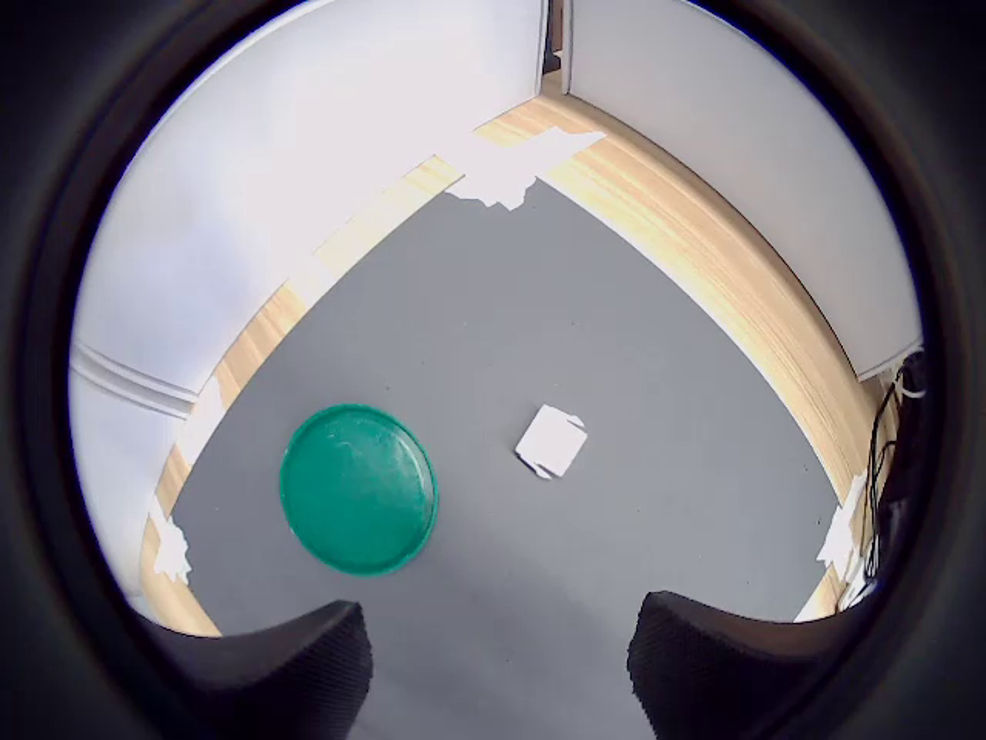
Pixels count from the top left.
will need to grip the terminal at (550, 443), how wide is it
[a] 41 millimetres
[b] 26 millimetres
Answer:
b
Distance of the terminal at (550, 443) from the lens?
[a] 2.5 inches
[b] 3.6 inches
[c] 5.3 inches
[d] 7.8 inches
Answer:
d
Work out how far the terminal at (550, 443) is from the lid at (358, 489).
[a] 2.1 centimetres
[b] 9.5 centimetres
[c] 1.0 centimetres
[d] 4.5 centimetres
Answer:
b
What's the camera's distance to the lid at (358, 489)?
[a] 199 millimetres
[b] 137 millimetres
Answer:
a
